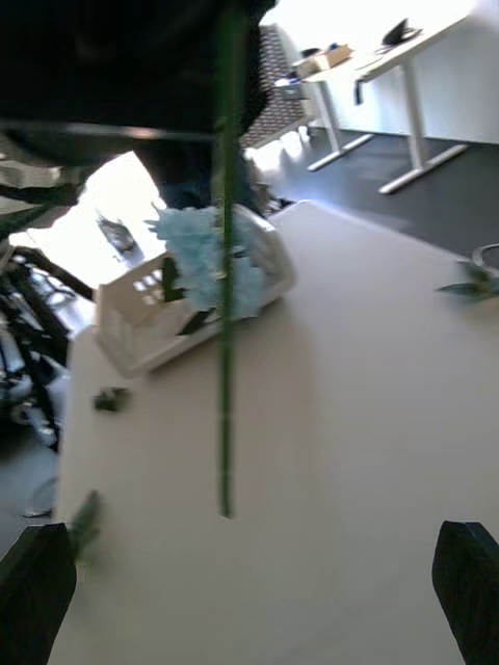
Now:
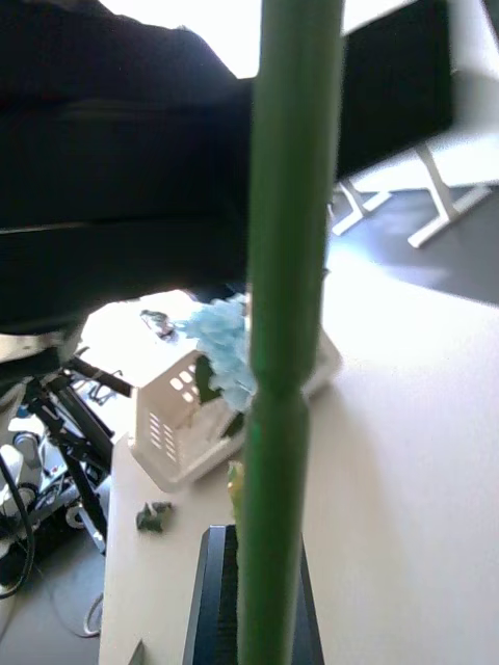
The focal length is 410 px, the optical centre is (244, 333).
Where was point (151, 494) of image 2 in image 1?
[109, 380]
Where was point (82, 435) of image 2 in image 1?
[41, 328]
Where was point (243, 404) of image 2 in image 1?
[205, 305]
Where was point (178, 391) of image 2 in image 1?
[140, 293]
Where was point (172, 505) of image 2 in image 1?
[128, 391]
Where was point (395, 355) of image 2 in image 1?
[346, 280]
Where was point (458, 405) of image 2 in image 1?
[391, 324]
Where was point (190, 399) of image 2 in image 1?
[151, 302]
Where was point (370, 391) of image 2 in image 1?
[320, 307]
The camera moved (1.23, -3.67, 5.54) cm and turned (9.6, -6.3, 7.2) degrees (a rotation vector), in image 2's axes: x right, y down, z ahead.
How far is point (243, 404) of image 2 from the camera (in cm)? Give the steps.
Same point in image 1: (205, 305)
Lens distortion: small
Corrected for the turn = (205, 305) rotated by (-9.6, 6.3, -7.2) degrees = (251, 376)
Parallax in y = 376 − 404 = -28 px
Pixels from centre = 376 − 333 = 43 px
Depth = (focal length × move down − pixels from centre × move ahead) ÷ parallax = (410 × (-3.67) − 43 × 5.54) ÷ (-28) = (-1504.7 − 238.22) ÷ (-28) = -1742.92 ÷ (-28) = 62.2 cm
